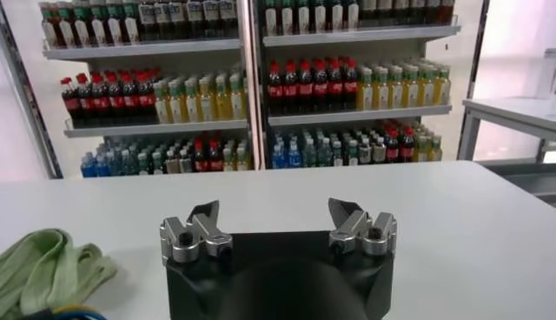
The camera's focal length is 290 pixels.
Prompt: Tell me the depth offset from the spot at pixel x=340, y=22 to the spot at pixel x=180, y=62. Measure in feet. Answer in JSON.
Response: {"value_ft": 0.8}

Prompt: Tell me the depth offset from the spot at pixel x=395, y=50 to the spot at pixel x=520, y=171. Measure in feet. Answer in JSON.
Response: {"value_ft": 1.7}

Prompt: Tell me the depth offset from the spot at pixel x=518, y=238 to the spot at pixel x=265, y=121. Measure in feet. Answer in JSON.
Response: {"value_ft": 3.0}

